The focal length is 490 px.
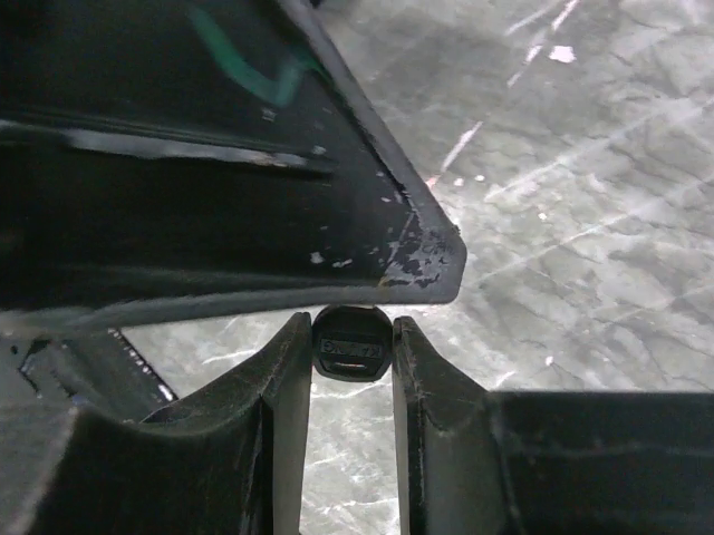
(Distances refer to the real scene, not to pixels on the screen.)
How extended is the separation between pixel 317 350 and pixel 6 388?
306 millimetres

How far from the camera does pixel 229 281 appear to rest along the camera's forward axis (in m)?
0.08

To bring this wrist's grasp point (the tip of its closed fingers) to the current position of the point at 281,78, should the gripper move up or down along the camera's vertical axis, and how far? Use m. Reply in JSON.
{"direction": "up", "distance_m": 0.047}

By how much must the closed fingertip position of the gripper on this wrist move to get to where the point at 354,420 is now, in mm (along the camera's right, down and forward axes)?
(-1, 57, 86)

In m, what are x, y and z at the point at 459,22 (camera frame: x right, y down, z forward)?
(0.041, -0.097, 0.189)

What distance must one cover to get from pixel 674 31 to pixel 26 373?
1.322ft

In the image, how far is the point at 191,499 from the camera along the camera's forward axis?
0.178 ft

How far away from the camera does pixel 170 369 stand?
0.925ft

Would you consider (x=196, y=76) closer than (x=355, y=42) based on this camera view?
Yes

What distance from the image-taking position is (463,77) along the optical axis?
192 millimetres

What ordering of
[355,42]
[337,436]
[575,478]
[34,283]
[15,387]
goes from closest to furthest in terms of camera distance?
[575,478] < [34,283] < [355,42] < [337,436] < [15,387]

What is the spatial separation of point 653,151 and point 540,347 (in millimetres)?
85

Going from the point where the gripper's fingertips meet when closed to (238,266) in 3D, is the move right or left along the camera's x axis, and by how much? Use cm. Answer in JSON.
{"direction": "left", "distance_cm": 1.9}

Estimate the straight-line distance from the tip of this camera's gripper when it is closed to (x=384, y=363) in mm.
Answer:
15

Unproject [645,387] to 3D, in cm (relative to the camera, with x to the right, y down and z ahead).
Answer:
(11.0, 4.6, 18.0)

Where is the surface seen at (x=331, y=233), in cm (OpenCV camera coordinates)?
(-0.4, -0.6, 8.5)

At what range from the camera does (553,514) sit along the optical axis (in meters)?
0.03

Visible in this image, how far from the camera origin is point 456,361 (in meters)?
0.21

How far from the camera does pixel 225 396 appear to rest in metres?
0.09

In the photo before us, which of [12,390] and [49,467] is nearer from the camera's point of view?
[49,467]

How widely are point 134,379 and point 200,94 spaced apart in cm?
26.5

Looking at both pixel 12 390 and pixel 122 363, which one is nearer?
pixel 122 363

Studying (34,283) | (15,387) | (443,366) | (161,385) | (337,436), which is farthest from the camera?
(15,387)

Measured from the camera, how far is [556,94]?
0.18 metres

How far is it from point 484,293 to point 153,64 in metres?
0.16

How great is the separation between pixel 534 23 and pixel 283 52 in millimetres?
142

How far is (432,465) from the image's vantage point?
52 millimetres
